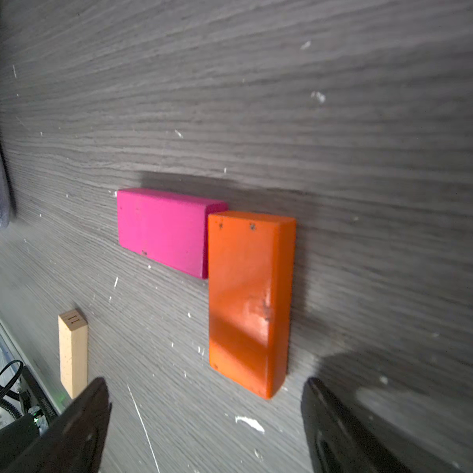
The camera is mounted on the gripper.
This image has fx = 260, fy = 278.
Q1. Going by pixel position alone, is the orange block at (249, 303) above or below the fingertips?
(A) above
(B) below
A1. (A) above

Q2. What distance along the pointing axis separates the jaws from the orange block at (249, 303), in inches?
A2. 0.4 inches

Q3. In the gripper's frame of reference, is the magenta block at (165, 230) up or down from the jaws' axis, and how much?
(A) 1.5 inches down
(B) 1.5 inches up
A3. (B) 1.5 inches up

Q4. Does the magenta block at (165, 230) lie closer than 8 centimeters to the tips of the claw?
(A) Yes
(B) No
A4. (A) Yes

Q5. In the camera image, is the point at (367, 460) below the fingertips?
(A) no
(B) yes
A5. (B) yes

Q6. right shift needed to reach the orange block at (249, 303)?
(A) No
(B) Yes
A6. (B) Yes

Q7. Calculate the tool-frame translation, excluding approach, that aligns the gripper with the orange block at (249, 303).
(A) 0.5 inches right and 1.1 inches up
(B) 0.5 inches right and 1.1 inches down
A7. (A) 0.5 inches right and 1.1 inches up

